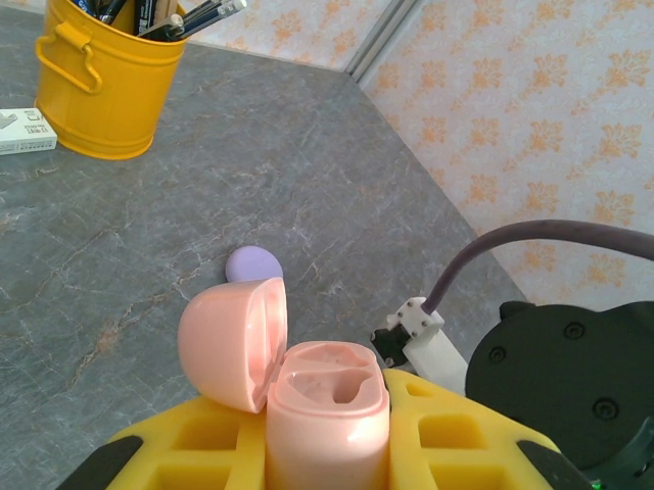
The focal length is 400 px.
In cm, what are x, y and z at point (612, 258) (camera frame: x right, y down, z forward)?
(42.7, 1.9, 58.5)

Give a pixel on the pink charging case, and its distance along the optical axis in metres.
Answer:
(327, 414), 0.059 metres

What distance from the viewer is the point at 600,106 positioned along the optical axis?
0.561 m

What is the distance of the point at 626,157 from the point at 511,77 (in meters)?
0.205

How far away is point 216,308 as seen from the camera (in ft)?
0.220

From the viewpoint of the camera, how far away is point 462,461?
0.056 meters

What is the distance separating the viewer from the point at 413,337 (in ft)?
0.740

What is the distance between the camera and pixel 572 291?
628mm

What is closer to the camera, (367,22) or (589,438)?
(589,438)

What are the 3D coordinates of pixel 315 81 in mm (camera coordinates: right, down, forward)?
(-11, -268, 651)

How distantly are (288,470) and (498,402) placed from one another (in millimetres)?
102

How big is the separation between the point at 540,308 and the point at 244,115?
41.9cm

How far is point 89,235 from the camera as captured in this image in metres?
0.287

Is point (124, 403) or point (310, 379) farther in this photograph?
point (124, 403)

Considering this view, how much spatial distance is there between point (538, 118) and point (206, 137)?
500mm

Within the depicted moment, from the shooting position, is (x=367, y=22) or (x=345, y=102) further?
(x=367, y=22)

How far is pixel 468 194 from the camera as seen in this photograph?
71.0cm

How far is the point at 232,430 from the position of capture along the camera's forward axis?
0.070 m
